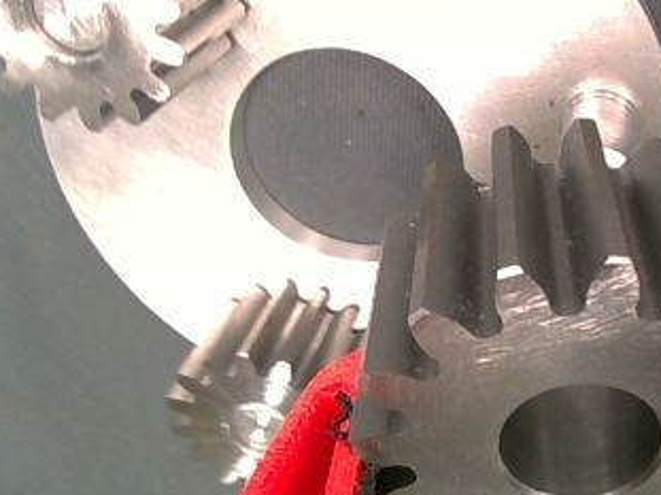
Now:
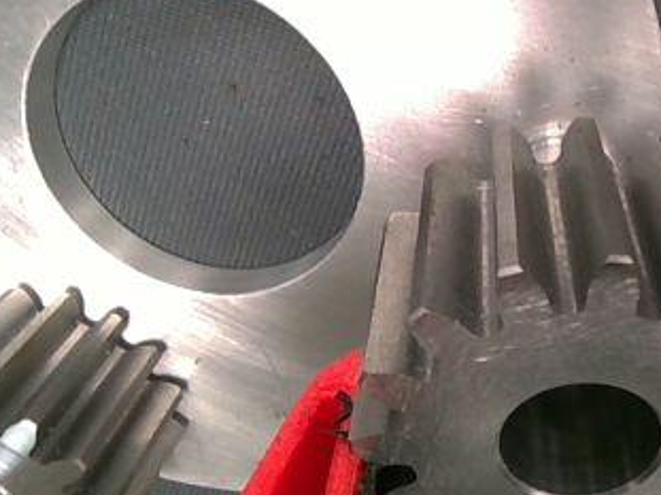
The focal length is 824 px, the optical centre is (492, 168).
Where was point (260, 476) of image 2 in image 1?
on the gripper
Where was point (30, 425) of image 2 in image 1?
[285, 364]
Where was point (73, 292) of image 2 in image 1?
[289, 282]
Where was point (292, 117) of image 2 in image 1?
[405, 124]
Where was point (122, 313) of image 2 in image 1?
[324, 290]
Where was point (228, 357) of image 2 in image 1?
hidden
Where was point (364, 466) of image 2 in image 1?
on the gripper
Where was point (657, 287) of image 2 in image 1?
on the gripper
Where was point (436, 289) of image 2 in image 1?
on the gripper
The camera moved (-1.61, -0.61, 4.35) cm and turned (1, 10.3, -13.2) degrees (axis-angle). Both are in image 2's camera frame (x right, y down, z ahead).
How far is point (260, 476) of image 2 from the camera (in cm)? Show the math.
Match in image 1: it moves with the camera, so can't triangulate
Depth by eye: about 7.0 cm
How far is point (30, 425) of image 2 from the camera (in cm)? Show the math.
Match in image 1: (285, 364)
Lens distortion: small
Without the rotation = (285, 364) rotated by (-1, -10.3, 13.2) degrees = (73, 319)
Disparity in y = 319 - 425 = -106 px
Pixels from centre = 319 - 168 = 151 px
Depth = (focal length * move down - pixels from centre * move ahead) / disparity = (824 * (-0.61) - 151 * 4.35) / (-106) = (-502.64 - 656.85) / (-106) = -1159.49 / (-106) = 10.9 cm
